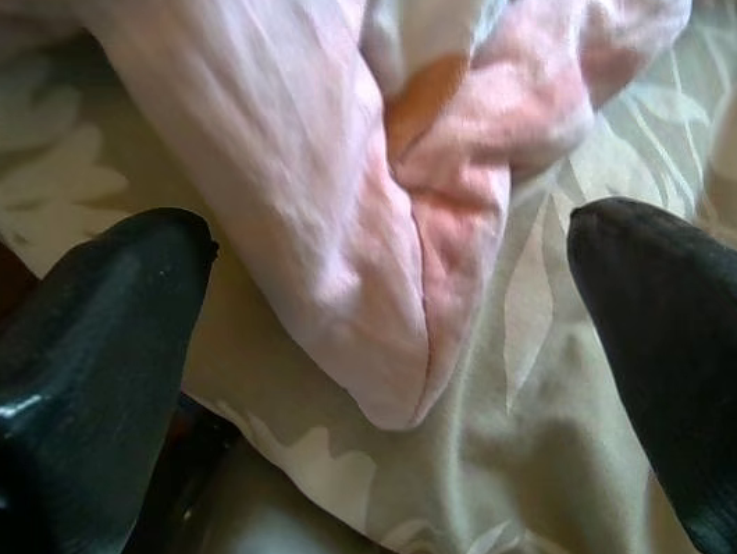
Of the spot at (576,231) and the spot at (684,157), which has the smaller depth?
the spot at (576,231)
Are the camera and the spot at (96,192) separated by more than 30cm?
no
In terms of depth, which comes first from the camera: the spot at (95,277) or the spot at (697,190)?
the spot at (95,277)
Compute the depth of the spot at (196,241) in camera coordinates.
9.6cm
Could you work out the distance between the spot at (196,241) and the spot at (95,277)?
2.7cm
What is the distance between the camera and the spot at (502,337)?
14.1cm
